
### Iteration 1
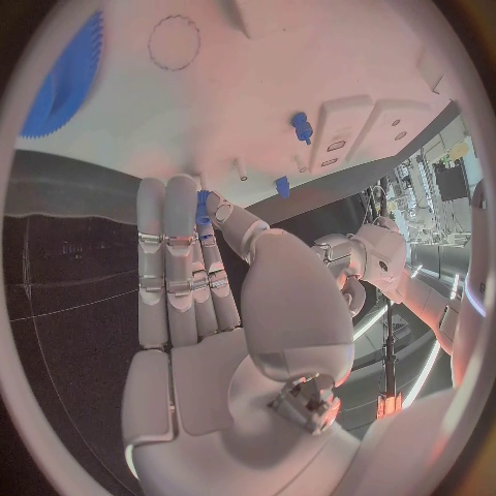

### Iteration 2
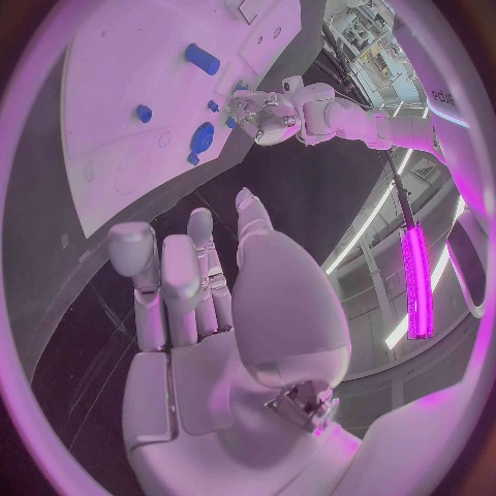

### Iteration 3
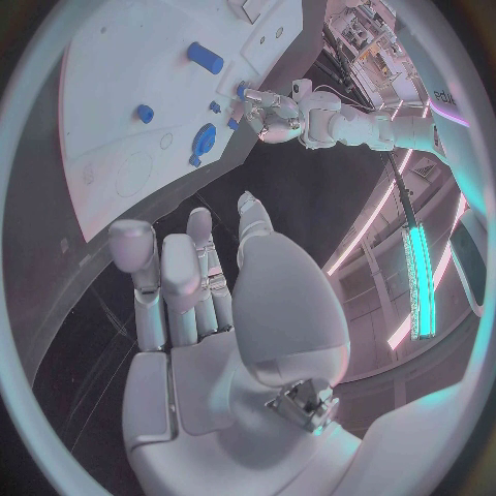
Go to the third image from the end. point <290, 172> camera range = 0.188 meters
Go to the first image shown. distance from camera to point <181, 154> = 0.097 meters
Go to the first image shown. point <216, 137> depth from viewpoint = 0.095 meters
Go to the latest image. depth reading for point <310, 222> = 1.075 meters
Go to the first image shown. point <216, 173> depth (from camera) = 0.141 meters
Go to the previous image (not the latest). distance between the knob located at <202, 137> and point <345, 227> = 1.318 meters
